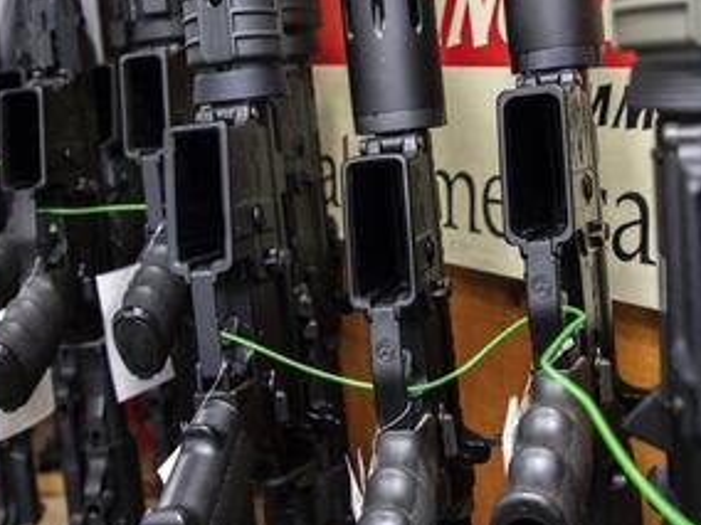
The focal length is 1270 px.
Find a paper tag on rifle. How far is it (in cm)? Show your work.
Position in the image: (119, 368)
Opposite edges: (109, 274), (139, 395)
Apparent size = √((139 − 109)² + (395 − 274)²) = 125 px
Real size ≈ 7.8 cm
Depth = focal length × real size / apparent size = 1270 × 7.8 / 125 = 79.2 cm
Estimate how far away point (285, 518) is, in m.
0.698
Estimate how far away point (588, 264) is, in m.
0.589
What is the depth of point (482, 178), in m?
0.762
